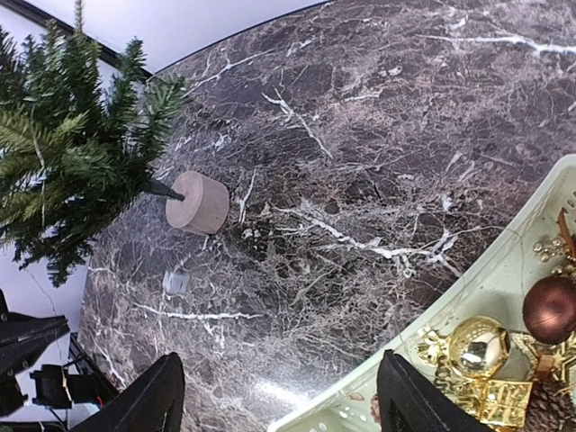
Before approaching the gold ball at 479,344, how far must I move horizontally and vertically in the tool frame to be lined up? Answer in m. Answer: 0.136 metres to the right, then 0.064 metres down
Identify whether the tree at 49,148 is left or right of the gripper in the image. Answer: left
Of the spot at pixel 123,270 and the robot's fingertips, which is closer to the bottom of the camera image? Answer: the robot's fingertips
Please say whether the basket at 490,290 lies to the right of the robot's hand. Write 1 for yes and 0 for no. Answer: 1
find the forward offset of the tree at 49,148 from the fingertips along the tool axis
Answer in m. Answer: 0.118 metres
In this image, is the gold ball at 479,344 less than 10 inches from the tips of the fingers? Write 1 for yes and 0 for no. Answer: 1
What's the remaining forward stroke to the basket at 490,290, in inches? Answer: 3.7 inches
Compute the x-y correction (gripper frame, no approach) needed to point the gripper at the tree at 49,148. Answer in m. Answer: 0.168 metres to the left, then 0.056 metres up
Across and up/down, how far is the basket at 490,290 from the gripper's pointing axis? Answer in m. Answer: 0.167 metres to the right, then 0.052 metres down
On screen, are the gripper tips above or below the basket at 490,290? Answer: below
